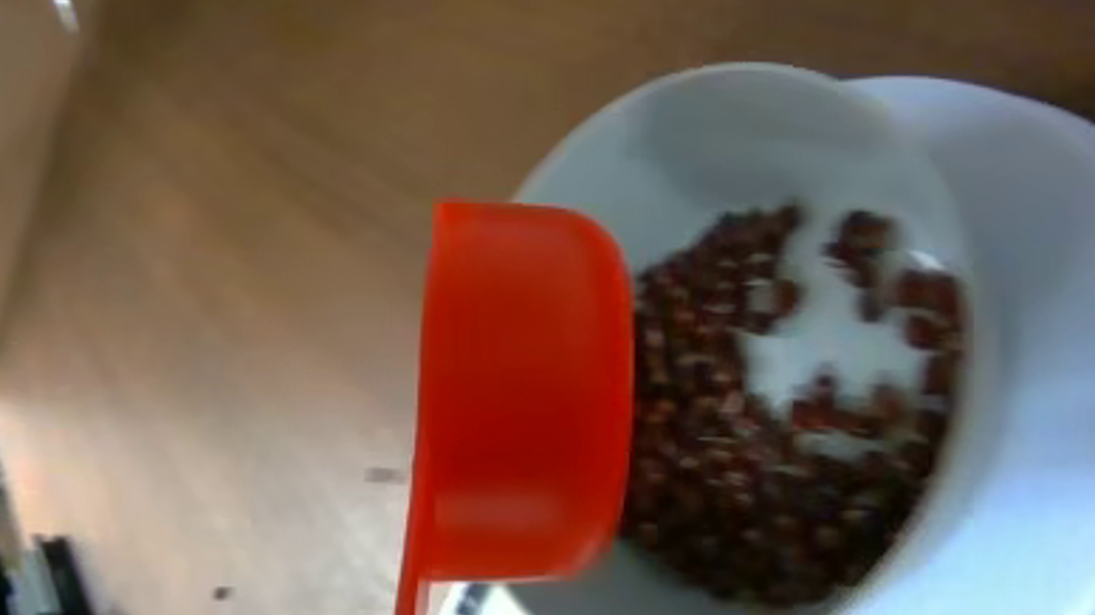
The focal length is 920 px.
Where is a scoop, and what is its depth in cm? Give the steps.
Location: (523, 441)
Edge pixels: (419, 434), (627, 455)
Apparent span = √((627 - 419)² + (455 - 434)²) = 209 px
Actual span ≈ 2.5 cm
Distance = focal length × actual span / apparent span = 920 × 2.5 / 209 = 11.0 cm
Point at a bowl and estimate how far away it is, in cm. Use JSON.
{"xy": [735, 136], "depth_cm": 19.8}
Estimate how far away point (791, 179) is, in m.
0.205
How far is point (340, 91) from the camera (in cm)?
47.1
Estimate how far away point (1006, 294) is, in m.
0.175
